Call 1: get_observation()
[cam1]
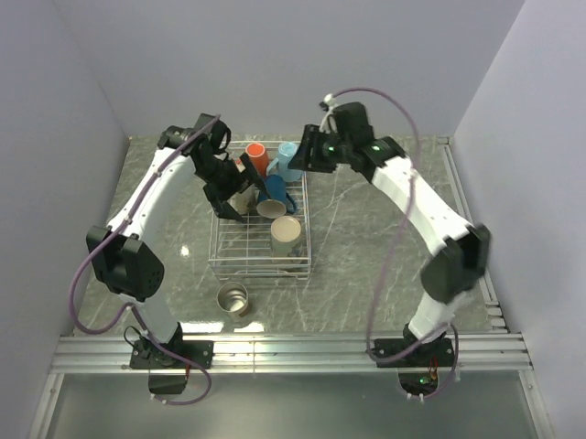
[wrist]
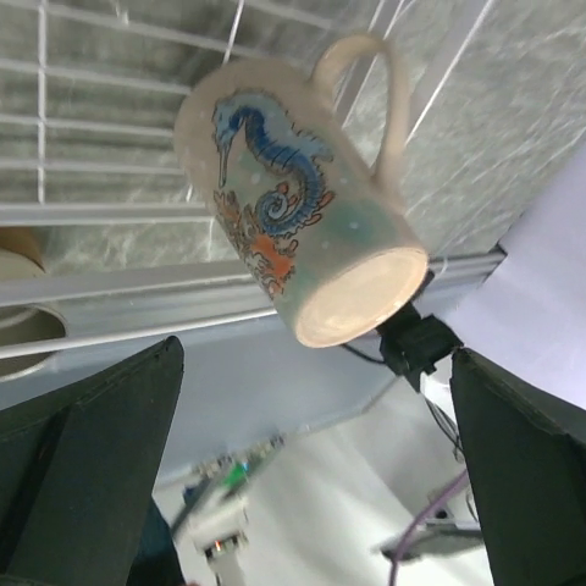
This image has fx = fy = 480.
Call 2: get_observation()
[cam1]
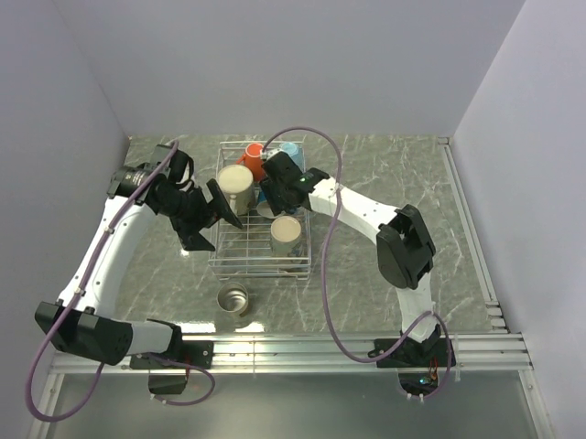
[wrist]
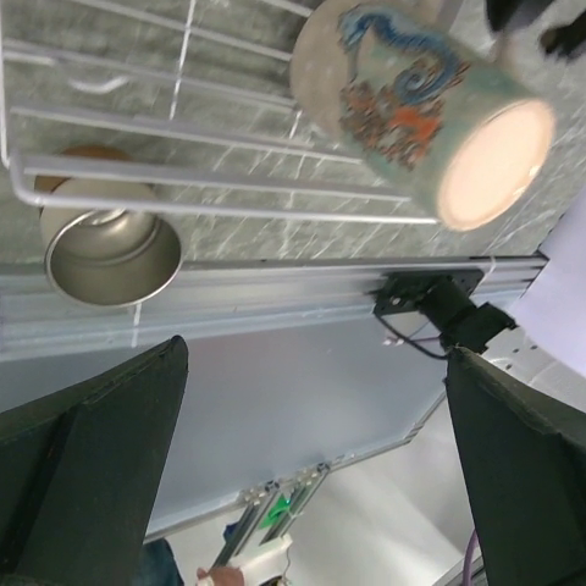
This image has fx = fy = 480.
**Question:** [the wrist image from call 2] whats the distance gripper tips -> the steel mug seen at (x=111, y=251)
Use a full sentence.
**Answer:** The gap from the gripper tips to the steel mug seen at (x=111, y=251) is around 24.4 centimetres.

